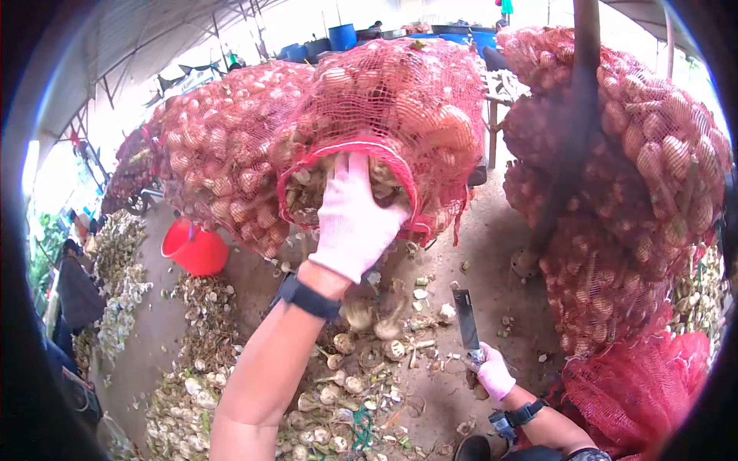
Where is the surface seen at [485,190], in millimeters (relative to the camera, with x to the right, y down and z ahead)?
(497, -176, 1055)

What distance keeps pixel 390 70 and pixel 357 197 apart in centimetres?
14.8

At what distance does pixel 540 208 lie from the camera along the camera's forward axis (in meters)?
0.605

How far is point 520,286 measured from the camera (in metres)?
0.692

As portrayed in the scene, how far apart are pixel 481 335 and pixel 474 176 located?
49.9cm

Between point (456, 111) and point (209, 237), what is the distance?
1023 millimetres

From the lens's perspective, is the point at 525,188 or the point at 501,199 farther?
the point at 501,199

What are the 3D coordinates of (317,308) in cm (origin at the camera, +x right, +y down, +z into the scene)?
(-6.0, 7.6, 20.4)

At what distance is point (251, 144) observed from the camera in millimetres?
385

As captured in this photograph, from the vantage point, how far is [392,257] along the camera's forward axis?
847mm

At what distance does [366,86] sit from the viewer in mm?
250

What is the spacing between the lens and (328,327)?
70.5cm

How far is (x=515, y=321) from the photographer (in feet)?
2.000

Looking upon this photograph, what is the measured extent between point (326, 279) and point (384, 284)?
592 millimetres

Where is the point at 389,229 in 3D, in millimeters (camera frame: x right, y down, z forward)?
(7, 2, 230)

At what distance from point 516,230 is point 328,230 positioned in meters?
0.844

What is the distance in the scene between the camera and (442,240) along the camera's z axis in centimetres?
87.4

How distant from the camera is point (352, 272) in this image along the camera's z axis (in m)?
0.217

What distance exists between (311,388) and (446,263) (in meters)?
0.607
